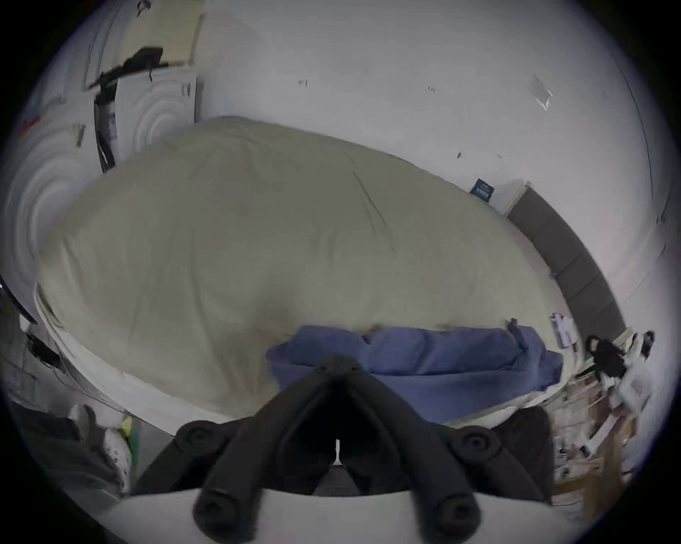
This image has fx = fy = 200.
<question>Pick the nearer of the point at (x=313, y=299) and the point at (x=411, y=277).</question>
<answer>The point at (x=313, y=299).</answer>
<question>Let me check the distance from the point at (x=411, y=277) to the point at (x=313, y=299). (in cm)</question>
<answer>Approx. 18.2 cm.</answer>
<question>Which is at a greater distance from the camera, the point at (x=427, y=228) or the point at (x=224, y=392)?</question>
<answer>The point at (x=427, y=228).</answer>
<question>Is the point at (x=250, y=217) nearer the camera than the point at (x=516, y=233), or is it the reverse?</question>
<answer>The point at (x=250, y=217).</answer>
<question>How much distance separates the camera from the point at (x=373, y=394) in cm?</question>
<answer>Approx. 7.2 cm.</answer>
